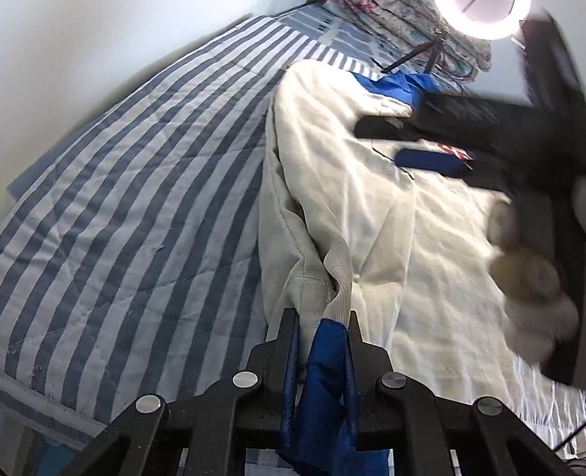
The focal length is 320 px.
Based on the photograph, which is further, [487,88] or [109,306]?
[487,88]

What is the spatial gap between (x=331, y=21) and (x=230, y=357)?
1.129m

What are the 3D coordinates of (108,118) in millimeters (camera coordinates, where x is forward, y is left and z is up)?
(260, 185, 118)

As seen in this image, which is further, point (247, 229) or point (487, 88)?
point (487, 88)

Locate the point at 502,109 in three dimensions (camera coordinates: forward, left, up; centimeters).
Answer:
(12.6, -10.6, 6.7)

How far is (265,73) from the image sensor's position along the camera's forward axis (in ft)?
1.361

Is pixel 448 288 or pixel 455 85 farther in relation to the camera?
pixel 455 85

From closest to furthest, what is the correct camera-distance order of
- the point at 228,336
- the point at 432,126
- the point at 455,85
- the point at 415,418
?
the point at 415,418, the point at 432,126, the point at 228,336, the point at 455,85

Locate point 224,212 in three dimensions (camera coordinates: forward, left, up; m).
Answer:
(0.249, 0.055, 0.020)

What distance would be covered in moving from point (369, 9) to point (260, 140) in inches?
43.49

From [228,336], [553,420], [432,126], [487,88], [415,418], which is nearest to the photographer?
[415,418]

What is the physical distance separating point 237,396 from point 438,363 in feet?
0.724

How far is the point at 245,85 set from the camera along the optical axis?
37.3 cm

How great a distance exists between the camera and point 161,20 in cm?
28.8

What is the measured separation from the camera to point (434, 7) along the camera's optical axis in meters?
0.909

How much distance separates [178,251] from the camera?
216mm

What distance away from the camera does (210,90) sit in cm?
33.8

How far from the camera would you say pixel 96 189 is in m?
0.214

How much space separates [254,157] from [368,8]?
3.711ft

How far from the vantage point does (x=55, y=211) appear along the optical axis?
0.189 meters

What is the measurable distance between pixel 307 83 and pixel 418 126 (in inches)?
10.33

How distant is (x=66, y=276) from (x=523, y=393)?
43.6cm

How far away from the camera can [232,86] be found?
35.9cm
